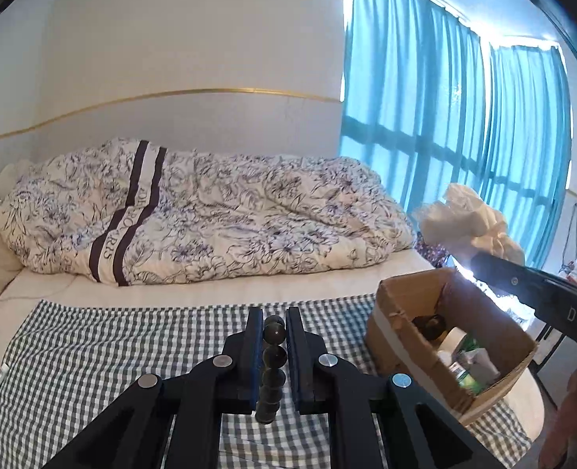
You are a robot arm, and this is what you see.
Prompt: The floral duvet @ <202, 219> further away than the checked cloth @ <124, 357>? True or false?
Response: True

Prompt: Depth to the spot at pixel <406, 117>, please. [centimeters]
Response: 142.6 centimeters

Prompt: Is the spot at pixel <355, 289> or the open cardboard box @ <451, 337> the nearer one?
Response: The open cardboard box @ <451, 337>

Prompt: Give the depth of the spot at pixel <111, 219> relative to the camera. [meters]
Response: 0.657 meters

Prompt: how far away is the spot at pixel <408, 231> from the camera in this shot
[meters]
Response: 0.749 meters

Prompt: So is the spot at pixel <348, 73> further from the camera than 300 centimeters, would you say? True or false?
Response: False

